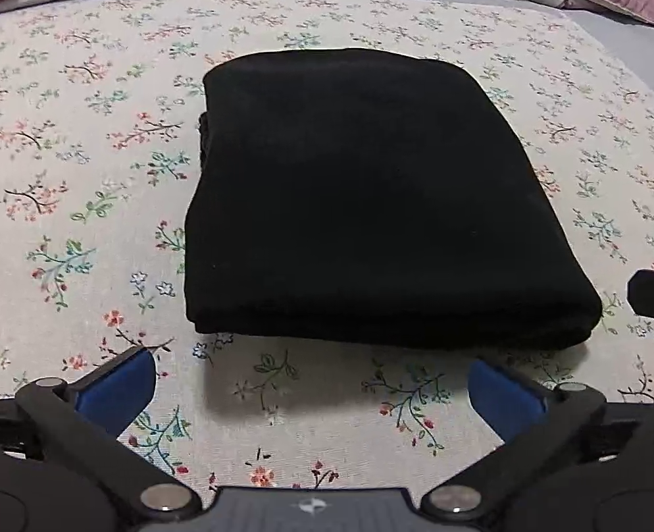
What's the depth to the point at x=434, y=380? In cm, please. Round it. 25
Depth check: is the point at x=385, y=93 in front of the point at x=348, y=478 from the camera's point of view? No
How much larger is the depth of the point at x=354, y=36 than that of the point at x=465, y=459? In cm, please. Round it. 30
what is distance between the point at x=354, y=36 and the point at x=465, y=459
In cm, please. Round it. 46
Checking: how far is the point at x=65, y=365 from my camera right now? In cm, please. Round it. 23
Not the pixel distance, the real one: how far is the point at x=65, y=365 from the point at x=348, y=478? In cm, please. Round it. 15
